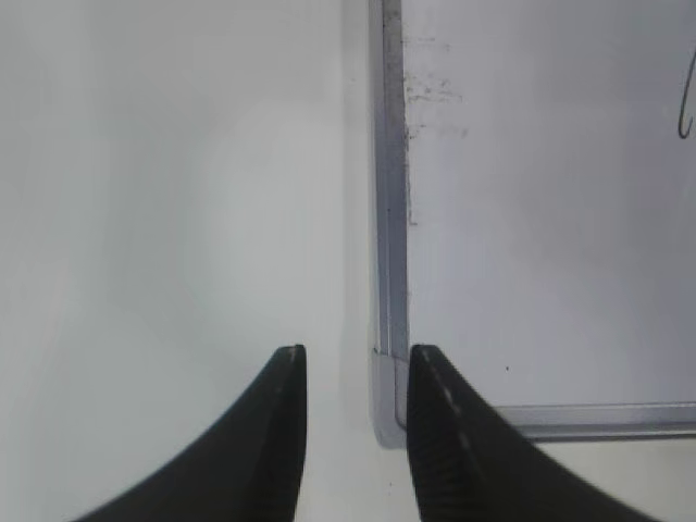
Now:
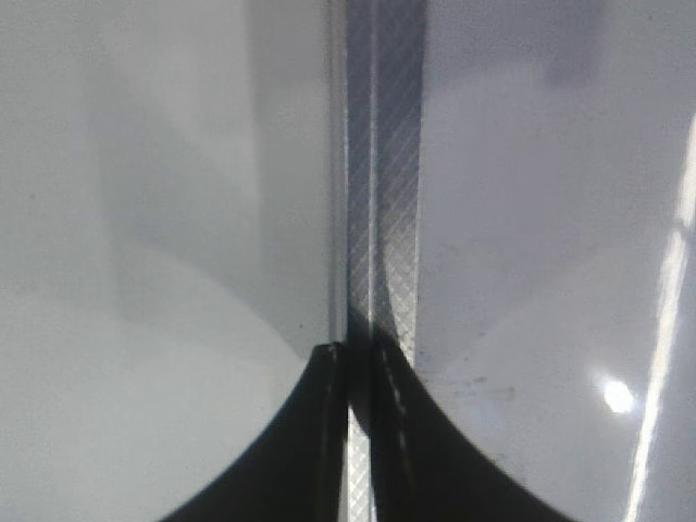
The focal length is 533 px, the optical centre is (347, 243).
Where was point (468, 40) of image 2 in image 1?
out of view
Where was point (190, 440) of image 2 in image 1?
[303, 89]
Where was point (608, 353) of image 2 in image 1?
[507, 64]
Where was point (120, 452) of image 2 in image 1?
[273, 89]
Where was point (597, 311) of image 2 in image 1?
[497, 41]
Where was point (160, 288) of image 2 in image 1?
[298, 16]
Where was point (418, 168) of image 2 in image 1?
out of view
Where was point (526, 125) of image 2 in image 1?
out of view
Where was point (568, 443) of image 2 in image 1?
[493, 113]
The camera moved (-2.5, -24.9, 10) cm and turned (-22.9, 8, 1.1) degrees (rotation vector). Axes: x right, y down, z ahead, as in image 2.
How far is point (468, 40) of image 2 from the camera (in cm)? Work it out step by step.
In image 1: out of view, so can't triangulate
Depth by eye: about 12.0 cm
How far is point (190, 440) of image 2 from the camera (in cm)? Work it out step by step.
In image 1: (303, 89)
Lens distortion: small
Corrected for the turn = (303, 89) rotated by (22.9, -8, -1.1) degrees = (199, -196)
Shift in y = -196 - 440 = -636 px
Pixels from centre = -196 - 243 = -439 px
Depth = (focal length * move down - pixels from centre * move ahead) / shift = (533 * (-24.9) - (-439) * 10) / (-636) = (-13271.7 - (-4390)) / (-636) = -8881.7 / (-636) = 14.0 cm
